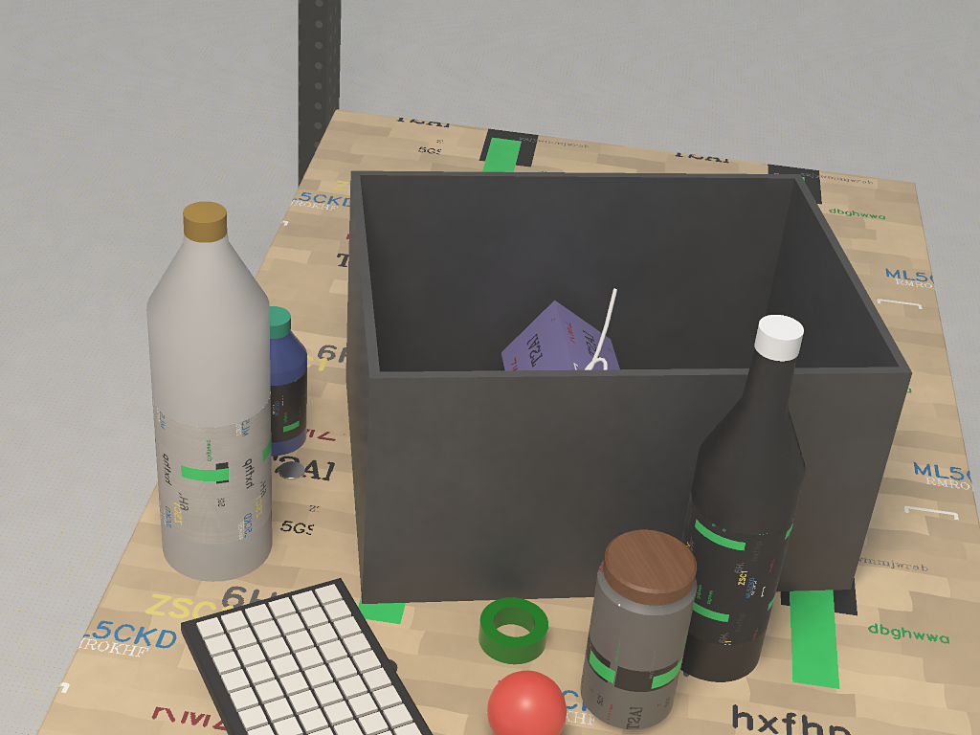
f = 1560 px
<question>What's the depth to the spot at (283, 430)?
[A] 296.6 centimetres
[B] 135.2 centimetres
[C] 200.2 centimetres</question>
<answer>[B] 135.2 centimetres</answer>
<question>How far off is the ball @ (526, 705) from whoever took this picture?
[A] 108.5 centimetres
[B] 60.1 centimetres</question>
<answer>[A] 108.5 centimetres</answer>
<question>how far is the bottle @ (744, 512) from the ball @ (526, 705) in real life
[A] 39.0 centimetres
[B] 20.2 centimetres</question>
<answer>[B] 20.2 centimetres</answer>
